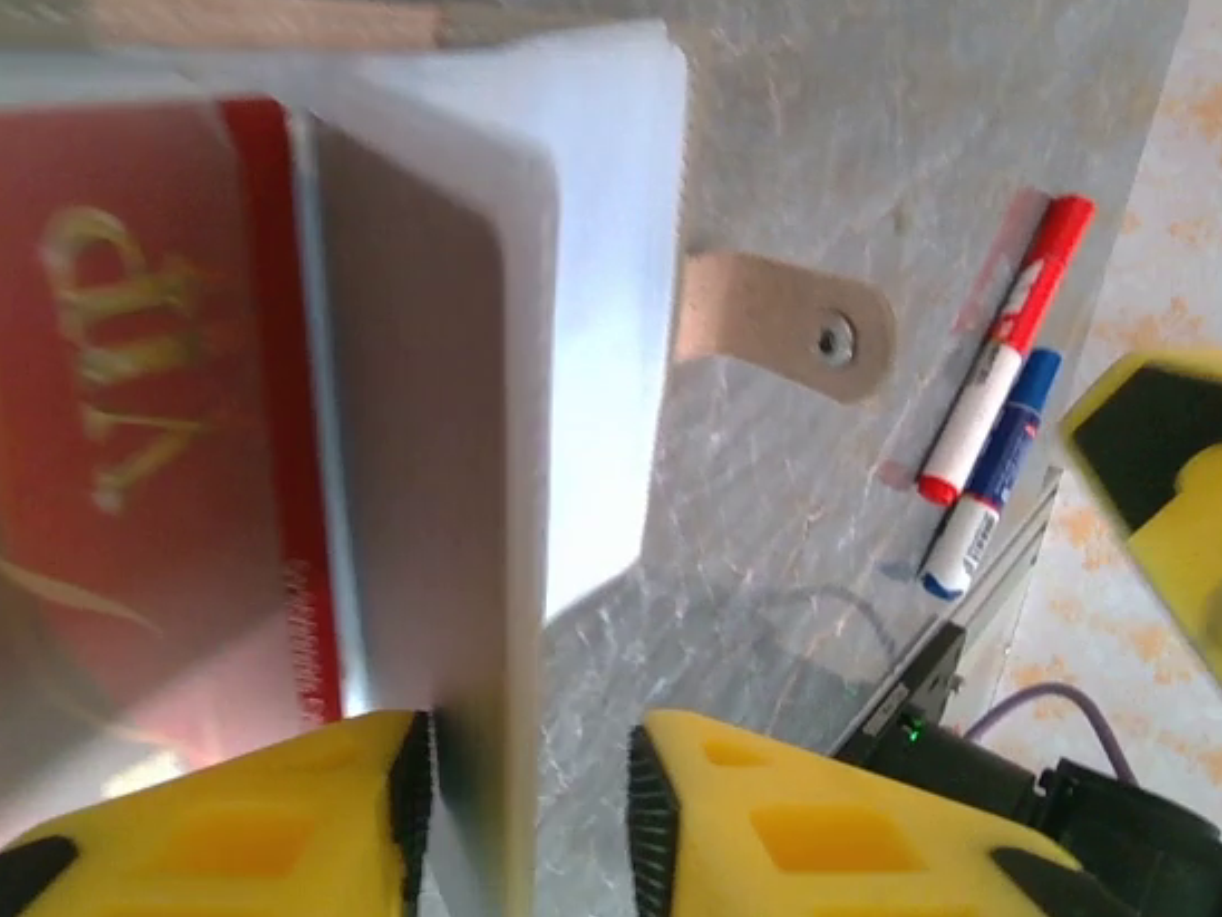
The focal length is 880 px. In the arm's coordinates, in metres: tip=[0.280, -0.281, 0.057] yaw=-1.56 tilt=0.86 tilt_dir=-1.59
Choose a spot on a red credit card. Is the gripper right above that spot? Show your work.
Red credit card: pixel (61, 445)
Going straight down, the gripper lands at: (385, 653)
Error right in the image ≈ -0.025 m
Error up in the image ≈ 0.036 m
Image right, in the arm's axes = (cos(yaw), sin(yaw)) = (cos(-1.56), sin(-1.56)) = (0.011, -1.000)
Image up, in the arm's axes = (-sin(yaw), cos(yaw)) = (1.000, 0.011)
Move = error right × image right + error up × image up = -0.025 × (0.011, -1.000) + 0.036 × (1.000, 0.011) = (0.036, 0.025) m
New position = tip + move = (0.280, -0.281) + (0.036, 0.025) = (0.316, -0.256) m
Distance to move = √(0.036² + 0.025²) = 0.044 m
Lined up (within 0.02 m)? 0.044 ≥ 0.02, so no
